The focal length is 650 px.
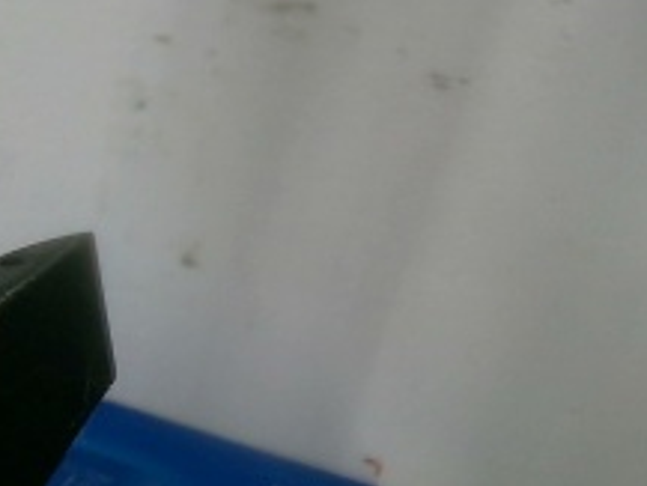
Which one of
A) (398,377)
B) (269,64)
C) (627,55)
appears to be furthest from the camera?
(398,377)

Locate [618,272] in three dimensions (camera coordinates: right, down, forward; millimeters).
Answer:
(132, 13, 281)

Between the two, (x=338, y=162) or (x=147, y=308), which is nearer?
(x=338, y=162)

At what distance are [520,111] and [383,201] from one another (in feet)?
0.234

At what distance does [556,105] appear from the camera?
0.271m

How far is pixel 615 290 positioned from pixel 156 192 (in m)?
0.217

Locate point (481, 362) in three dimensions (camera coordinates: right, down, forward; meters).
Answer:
(0.075, 0.056, 0.302)

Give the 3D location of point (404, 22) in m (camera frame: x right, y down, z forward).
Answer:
(0.035, -0.095, 0.275)

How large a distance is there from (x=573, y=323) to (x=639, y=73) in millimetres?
113

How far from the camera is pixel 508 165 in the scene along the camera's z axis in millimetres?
280

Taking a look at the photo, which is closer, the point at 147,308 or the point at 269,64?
the point at 269,64

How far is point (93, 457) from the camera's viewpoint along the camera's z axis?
0.956 ft

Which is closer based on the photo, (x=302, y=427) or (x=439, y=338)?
(x=439, y=338)

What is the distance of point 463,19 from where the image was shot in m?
0.270

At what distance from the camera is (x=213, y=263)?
315mm

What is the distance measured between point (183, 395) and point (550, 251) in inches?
7.61

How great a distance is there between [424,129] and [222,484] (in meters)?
0.183

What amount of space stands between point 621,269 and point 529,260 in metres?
0.041

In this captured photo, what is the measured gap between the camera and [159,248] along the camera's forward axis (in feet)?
1.045

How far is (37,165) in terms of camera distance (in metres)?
0.321

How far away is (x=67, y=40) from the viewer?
1.000ft

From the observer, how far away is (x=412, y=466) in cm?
31.9

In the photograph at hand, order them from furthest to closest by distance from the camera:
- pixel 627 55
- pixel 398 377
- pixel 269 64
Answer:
pixel 398 377
pixel 269 64
pixel 627 55
